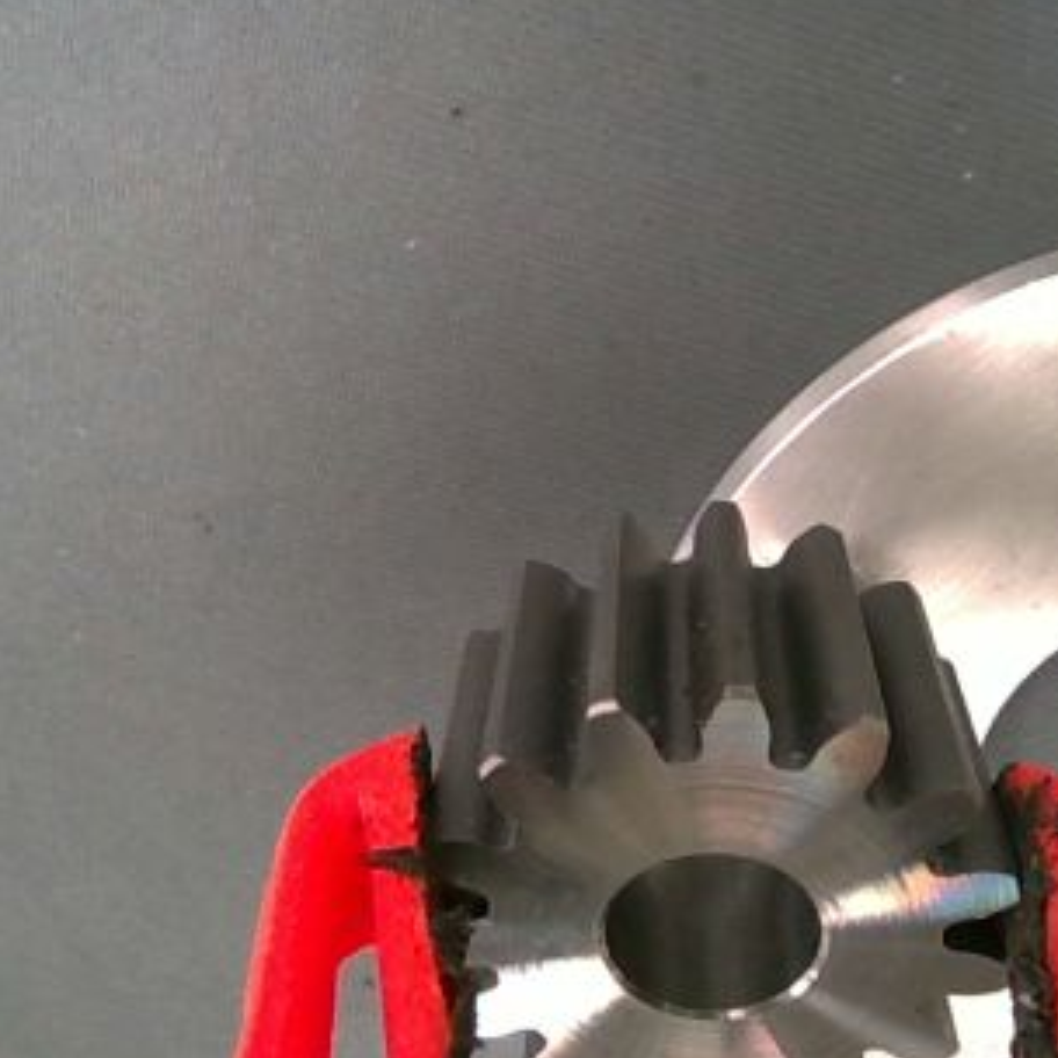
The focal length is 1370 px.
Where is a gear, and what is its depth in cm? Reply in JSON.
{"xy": [718, 823], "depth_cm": 8.6}
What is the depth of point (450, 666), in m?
0.179
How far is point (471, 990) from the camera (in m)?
0.083
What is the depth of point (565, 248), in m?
0.156
